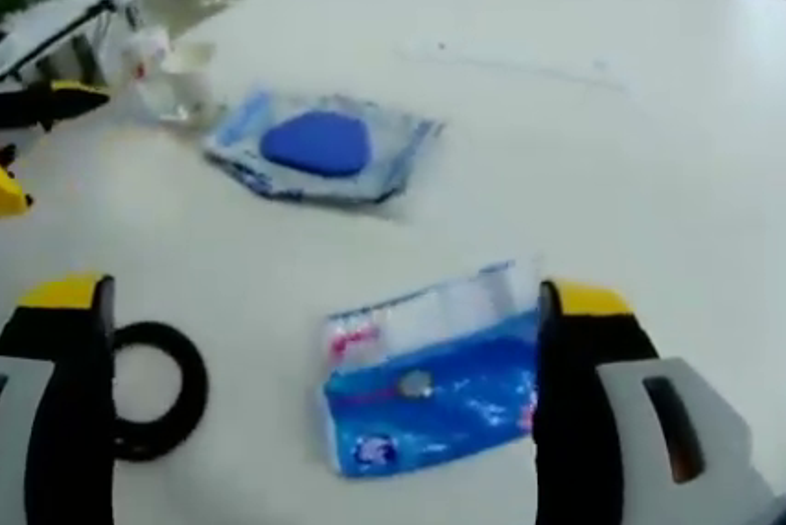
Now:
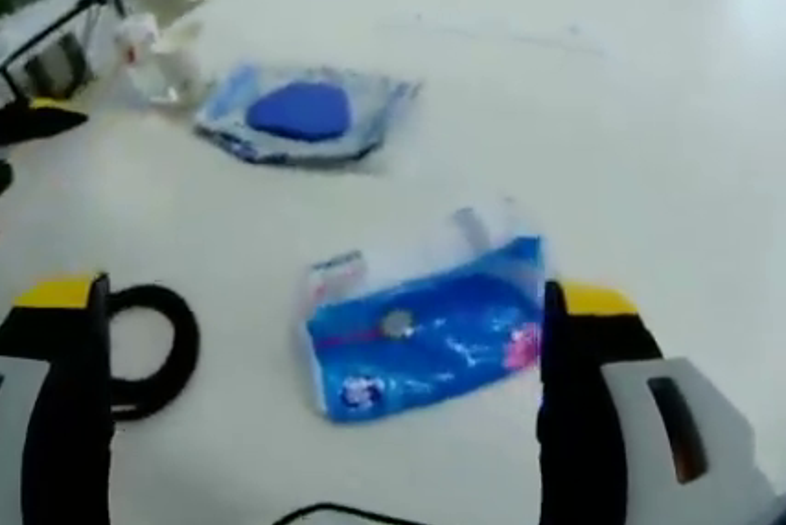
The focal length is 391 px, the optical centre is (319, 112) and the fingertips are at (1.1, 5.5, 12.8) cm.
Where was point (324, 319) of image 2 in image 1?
[342, 383]
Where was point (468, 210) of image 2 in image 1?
[493, 270]
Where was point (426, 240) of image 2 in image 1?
[447, 298]
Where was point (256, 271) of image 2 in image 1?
[269, 317]
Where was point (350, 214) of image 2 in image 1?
[369, 261]
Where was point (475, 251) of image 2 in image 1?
[499, 314]
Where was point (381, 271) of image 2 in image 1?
[402, 332]
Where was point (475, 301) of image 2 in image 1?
[497, 363]
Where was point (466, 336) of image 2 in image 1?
[485, 397]
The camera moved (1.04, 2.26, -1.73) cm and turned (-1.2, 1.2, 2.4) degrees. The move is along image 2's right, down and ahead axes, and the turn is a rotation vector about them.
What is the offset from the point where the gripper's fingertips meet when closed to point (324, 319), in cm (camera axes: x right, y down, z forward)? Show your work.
Match in image 1: (342, 383)
Lens distortion: too large to triangulate
Depth by eye ≈ 16.9 cm
Right of the camera ≈ 0.2 cm
Down from the camera ≈ 10.0 cm
Offset = (right, down, depth) − fingertips = (0.2, 10.0, 16.9) − (1.1, 5.5, 12.8) = (-0.9, 4.5, 4.1) cm
Between the fingers? no
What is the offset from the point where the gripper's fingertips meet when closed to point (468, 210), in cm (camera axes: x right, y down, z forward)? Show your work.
Match in image 1: (493, 270)
Lens distortion: too large to triangulate
Depth by eye ≈ 19.6 cm
Right of the camera ≈ 8.1 cm
Down from the camera ≈ 5.3 cm
Offset = (right, down, depth) − fingertips = (8.1, 5.3, 19.6) − (1.1, 5.5, 12.8) = (7.0, -0.2, 6.8) cm
Between the fingers? no
